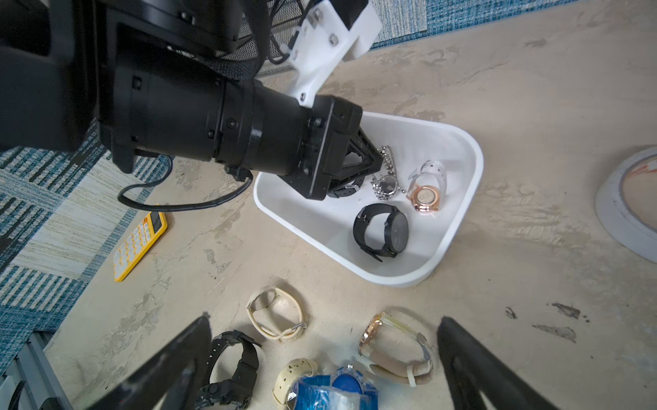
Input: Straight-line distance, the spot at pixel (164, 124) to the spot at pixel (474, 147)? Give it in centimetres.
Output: Roughly 23.8 centimetres.
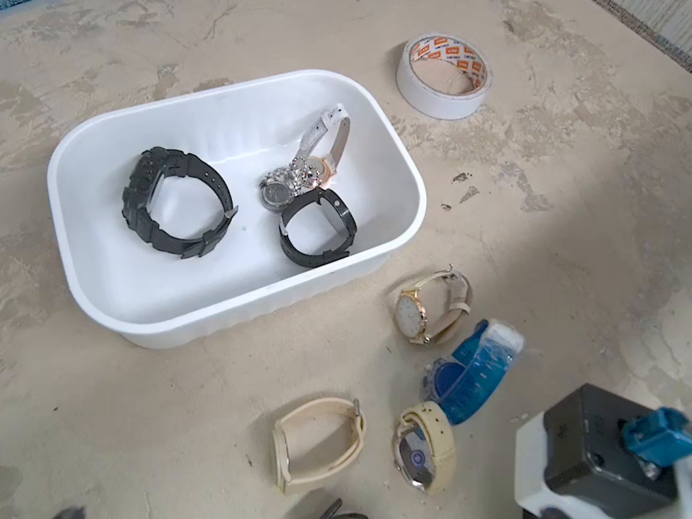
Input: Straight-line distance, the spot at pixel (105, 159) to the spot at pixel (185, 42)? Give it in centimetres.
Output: Roughly 17.9 centimetres.
